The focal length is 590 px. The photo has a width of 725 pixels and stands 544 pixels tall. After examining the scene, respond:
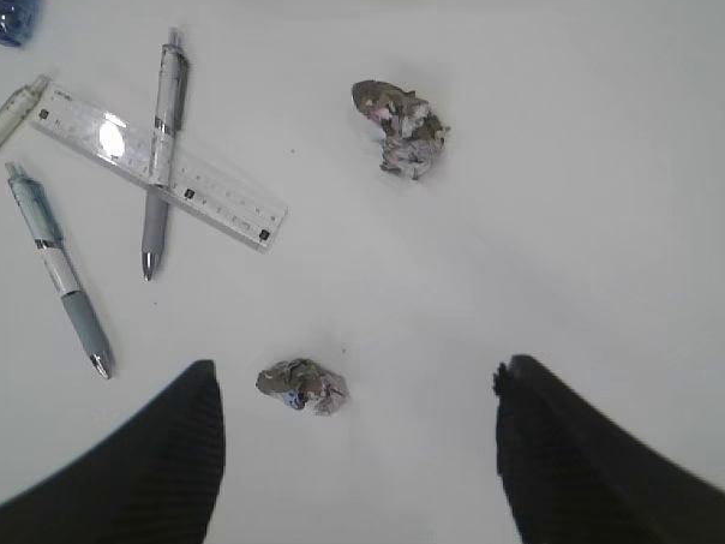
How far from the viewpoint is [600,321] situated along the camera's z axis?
0.299m

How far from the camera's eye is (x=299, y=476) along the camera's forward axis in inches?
13.09

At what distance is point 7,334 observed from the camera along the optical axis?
1.234 ft

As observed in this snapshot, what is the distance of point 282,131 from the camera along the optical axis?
340mm

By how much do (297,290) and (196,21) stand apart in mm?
175

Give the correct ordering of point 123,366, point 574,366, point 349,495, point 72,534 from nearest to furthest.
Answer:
point 72,534, point 574,366, point 349,495, point 123,366

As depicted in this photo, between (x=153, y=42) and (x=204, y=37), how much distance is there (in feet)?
0.113

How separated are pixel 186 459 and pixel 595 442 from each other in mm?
63

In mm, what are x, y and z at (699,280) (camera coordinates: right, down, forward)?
(164, 4, 289)

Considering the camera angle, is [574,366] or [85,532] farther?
[574,366]

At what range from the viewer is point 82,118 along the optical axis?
1.151ft

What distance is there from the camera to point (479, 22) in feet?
1.037

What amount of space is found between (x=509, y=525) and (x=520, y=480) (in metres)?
0.224

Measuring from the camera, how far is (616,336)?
0.297 metres

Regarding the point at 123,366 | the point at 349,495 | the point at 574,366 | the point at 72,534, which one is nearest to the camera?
the point at 72,534

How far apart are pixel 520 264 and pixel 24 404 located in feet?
1.022

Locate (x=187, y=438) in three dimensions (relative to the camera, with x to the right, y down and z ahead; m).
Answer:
(-0.028, 0.027, 0.097)

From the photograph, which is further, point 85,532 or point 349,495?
point 349,495

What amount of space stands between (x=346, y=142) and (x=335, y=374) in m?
0.130

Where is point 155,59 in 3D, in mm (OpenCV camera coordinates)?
(-127, -130, 359)

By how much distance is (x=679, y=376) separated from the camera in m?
0.290

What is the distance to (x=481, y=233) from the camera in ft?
1.027

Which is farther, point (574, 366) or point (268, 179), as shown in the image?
point (268, 179)
